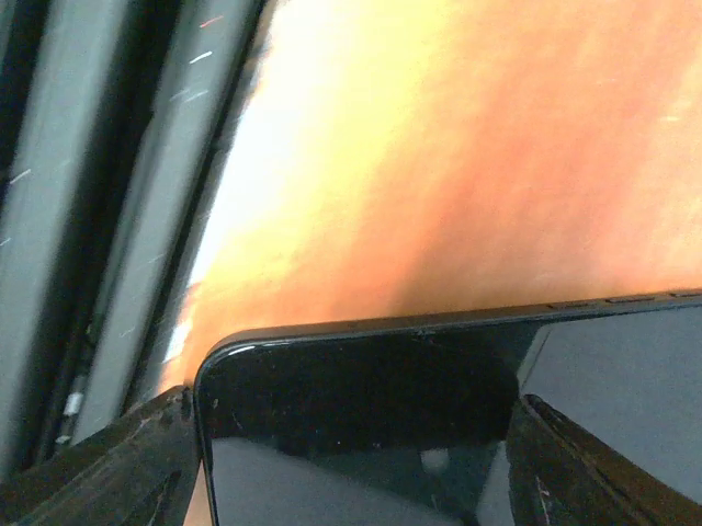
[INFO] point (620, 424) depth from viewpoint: 11 cm
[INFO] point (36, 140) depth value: 8 cm
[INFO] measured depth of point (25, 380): 9 cm
